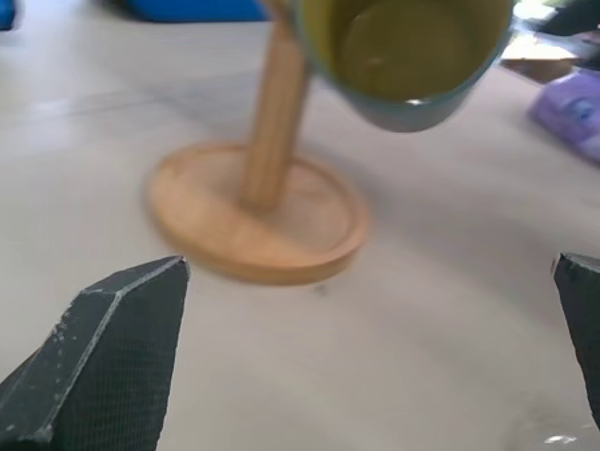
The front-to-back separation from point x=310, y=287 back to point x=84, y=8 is 21.7 centimetres.
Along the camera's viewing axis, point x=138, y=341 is 7.7 centimetres out.
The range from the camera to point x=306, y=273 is 24.5 centimetres.
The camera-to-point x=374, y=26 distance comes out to 25.6 centimetres.
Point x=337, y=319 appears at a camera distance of 23.0 centimetres.
